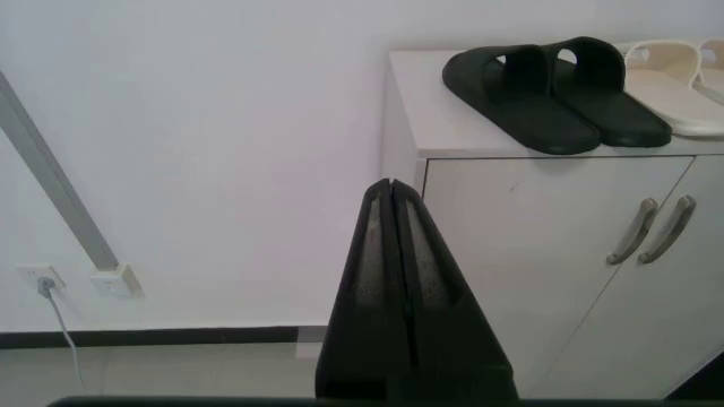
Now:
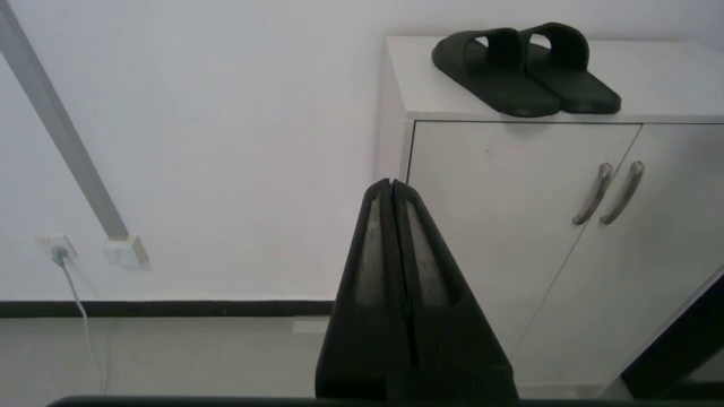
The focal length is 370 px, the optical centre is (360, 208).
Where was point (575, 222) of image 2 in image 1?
[610, 261]
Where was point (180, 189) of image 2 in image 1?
[170, 216]
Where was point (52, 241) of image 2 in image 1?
[37, 272]
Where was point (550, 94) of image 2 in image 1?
[586, 125]
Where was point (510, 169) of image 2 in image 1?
[538, 208]
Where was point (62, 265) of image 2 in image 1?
[49, 296]
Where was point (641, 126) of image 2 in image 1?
[694, 158]
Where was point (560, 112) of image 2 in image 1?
[600, 146]
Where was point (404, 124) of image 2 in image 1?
[415, 161]
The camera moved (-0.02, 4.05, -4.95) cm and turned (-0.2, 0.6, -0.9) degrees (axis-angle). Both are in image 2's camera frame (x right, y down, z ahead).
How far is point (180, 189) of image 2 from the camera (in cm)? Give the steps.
Same point in image 1: (170, 216)
Lens distortion: small
Corrected for the turn = (170, 216) rotated by (0.2, -0.6, 0.9) degrees = (165, 212)
Shift in y = 212 - 189 = 23 px
Pixels from centre = 212 - 208 = 4 px
Depth = (focal length · move down - pixels from centre · move ahead) / shift = (370 · 4.05 - 4 · (-4.95)) / 23 = (1498.5 - (-19.8)) / 23 = 1518.3 / 23 = 66.0 cm
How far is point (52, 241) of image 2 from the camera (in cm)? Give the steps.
Same point in image 1: (37, 272)
Lens distortion: small
Corrected for the turn = (37, 272) rotated by (0.2, -0.6, 0.9) degrees = (29, 266)
Shift in y = 266 - 241 = 25 px
Pixels from centre = 266 - 208 = 58 px
Depth = (focal length · move down - pixels from centre · move ahead) / shift = (370 · 4.05 - 58 · (-4.95)) / 25 = (1498.5 - (-287.1)) / 25 = 1785.6 / 25 = 71.4 cm
